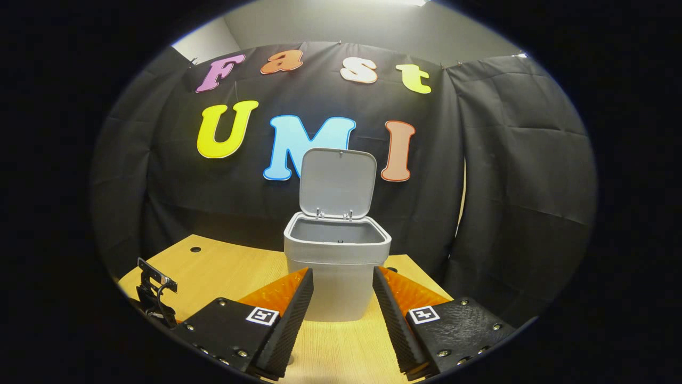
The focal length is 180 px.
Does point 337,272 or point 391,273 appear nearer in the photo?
point 391,273

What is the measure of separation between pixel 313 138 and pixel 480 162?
0.753m

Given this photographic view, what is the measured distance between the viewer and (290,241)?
10.07 inches

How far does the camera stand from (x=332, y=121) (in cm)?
62.0

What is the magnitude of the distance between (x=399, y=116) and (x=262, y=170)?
2.196 ft

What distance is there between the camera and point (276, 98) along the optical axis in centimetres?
58.3

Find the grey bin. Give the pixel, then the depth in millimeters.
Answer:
[334,272], 262 millimeters

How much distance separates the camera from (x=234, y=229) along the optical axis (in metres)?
0.649

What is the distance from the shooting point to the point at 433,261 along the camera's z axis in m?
0.809

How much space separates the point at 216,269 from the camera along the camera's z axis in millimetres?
398

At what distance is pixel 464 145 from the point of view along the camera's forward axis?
0.651 meters

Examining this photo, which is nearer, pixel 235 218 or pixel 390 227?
pixel 235 218

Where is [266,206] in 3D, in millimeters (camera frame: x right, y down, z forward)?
(-318, 42, 651)

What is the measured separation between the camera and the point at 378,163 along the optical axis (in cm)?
69.2

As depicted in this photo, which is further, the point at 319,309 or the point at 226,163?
the point at 226,163

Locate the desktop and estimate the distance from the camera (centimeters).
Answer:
(224,266), 42.5 centimeters

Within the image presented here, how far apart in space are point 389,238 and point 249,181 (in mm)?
594

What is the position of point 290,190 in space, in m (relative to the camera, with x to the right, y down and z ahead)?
(-0.208, -0.031, 0.652)

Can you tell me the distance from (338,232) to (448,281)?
2.414 ft
